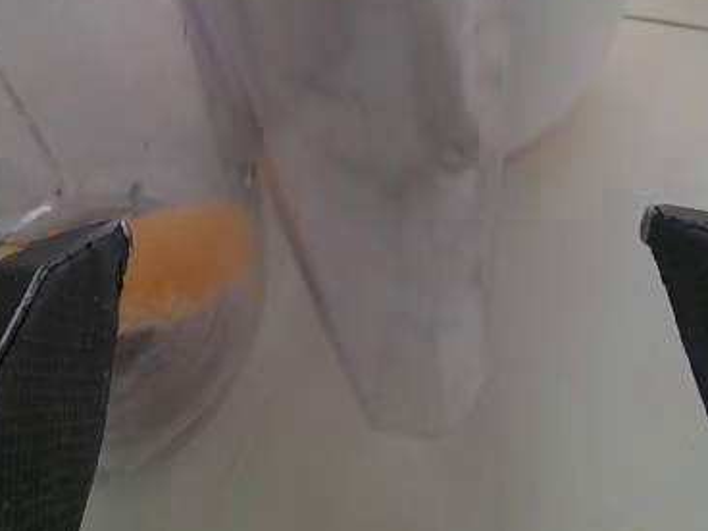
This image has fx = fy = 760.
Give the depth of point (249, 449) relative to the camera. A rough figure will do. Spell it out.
one hundred eighty-one millimetres
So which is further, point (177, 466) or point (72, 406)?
point (177, 466)
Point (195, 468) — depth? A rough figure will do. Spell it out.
one hundred seventy-eight millimetres
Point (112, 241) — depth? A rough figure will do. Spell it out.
ninety-four millimetres
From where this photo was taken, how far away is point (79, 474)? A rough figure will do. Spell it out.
seventy-nine millimetres
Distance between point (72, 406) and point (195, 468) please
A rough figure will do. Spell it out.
one hundred seven millimetres
